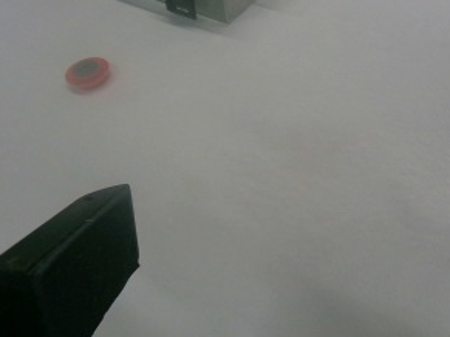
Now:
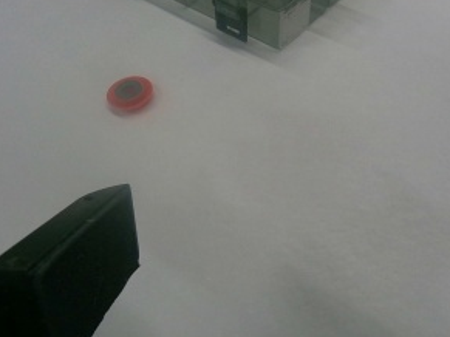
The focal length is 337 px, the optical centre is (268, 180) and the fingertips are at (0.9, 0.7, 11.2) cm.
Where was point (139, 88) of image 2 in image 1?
[96, 67]
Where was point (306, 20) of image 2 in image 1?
out of view
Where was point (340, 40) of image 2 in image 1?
[286, 11]
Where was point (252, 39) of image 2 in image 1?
[201, 16]
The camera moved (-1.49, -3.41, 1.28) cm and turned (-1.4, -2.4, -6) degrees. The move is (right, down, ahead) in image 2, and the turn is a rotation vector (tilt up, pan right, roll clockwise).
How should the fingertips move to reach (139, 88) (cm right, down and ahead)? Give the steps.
Match in image 1: (96, 67)
Lens distortion: small
Without the rotation = (96, 67) rotated by (1.4, 2.4, 6) degrees = (125, 44)
Disparity in y = 44 - 88 = -44 px
Pixels from centre = 44 - 180 = -136 px
Depth = (focal length * move down - pixels from centre * move ahead) / disparity = (337 * (-3.41) - (-136) * 1.28) / (-44) = (-1149.17 - (-174.08)) / (-44) = -975.09 / (-44) = 22.2 cm
Right of the camera = (x - centre x) * depth / focal length = (139 - 268) * 22.2 / 337 = -8.5 cm
Down from the camera = (y - centre y) * depth / focal length = (88 - 180) * 22.2 / 337 = -6.1 cm
Offset = (right, down, depth) - fingertips = (-8.5, -6.1, 22.2) - (0.9, 0.7, 11.2) = (-9.4, -6.8, 11.0) cm
Between the fingers? no
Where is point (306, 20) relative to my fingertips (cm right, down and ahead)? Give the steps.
Match in image 1: out of view, so can't triangulate
Estimated depth: about 24.2 cm
Right of the camera = (x - centre x) * depth / focal length = (306 - 268) * 24.2 / 337 = 2.7 cm
Down from the camera = (y - centre y) * depth / focal length = (20 - 180) * 24.2 / 337 = -11.5 cm
Offset = (right, down, depth) - fingertips = (2.7, -11.5, 24.2) - (0.9, 0.7, 11.2) = (1.8, -12.2, 13.0) cm
Between the fingers? no
